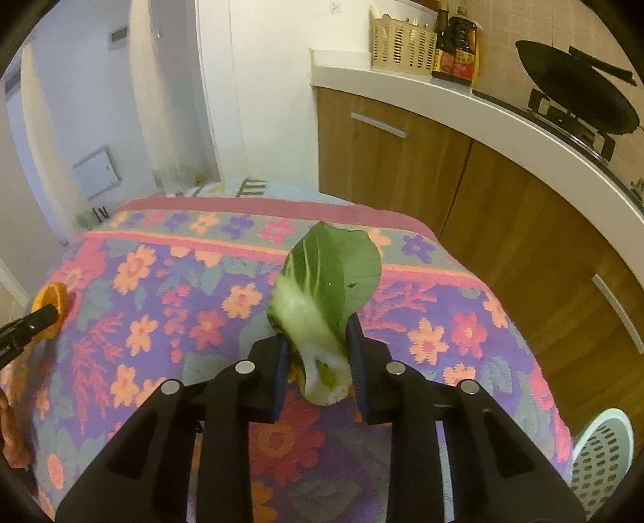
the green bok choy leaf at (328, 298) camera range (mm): 106
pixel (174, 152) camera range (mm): 674
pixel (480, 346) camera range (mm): 126
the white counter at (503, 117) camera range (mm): 186
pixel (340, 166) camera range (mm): 555
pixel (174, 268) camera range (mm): 179
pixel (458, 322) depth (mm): 139
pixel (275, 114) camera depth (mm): 481
